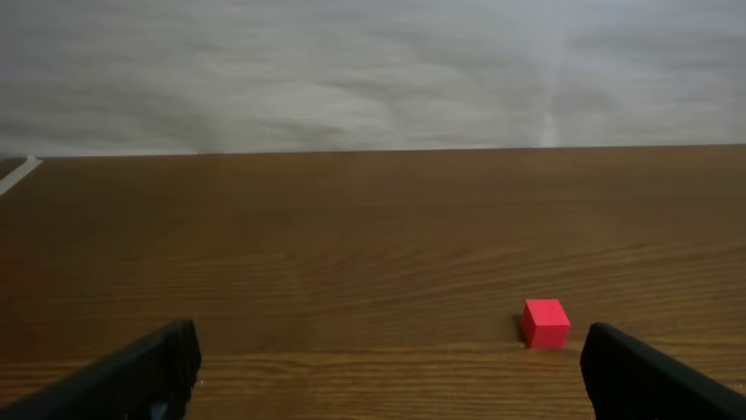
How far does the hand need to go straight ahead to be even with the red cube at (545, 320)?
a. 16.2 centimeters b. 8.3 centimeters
a. 16.2 centimeters
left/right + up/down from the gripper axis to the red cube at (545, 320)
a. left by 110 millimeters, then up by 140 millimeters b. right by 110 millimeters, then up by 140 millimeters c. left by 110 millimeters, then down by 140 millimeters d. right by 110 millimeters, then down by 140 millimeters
d. right by 110 millimeters, then down by 140 millimeters
